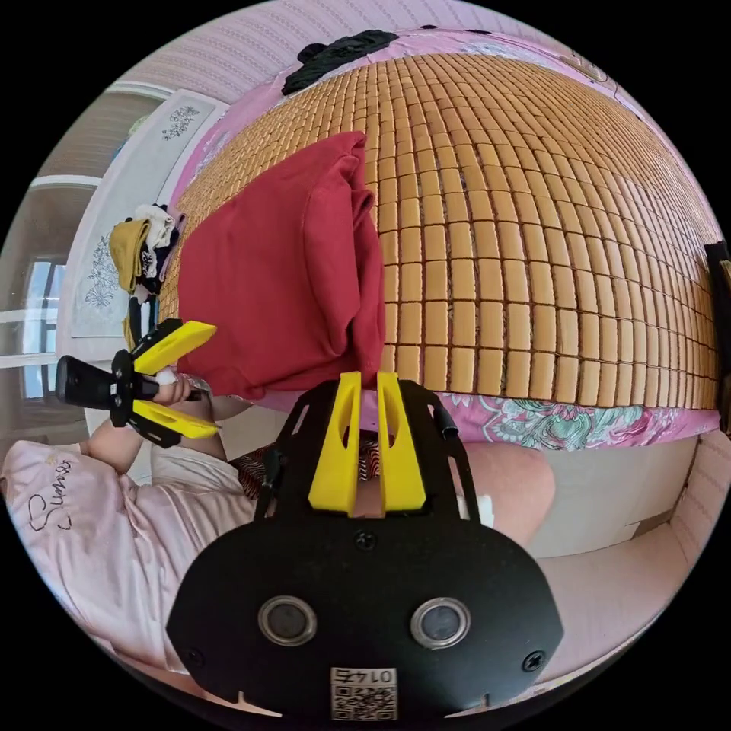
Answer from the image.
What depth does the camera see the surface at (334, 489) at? approx. 61 millimeters
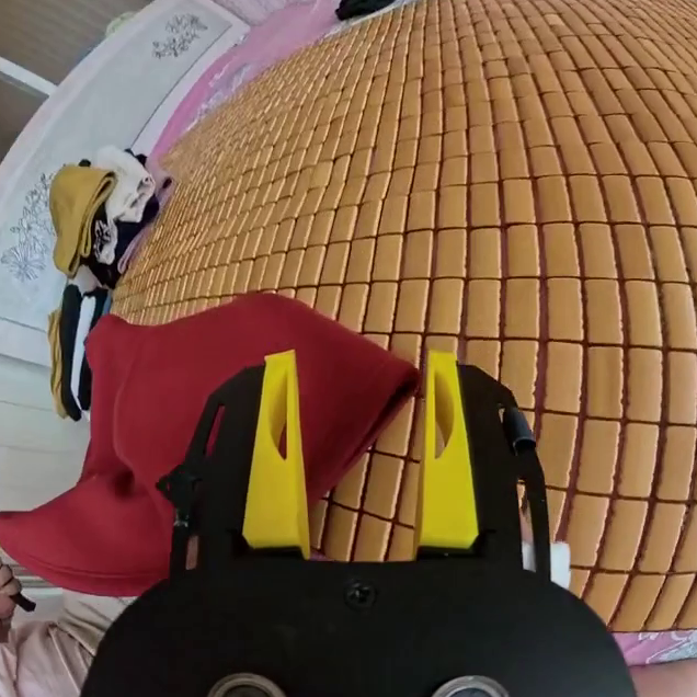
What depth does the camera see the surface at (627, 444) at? approx. 121 millimeters
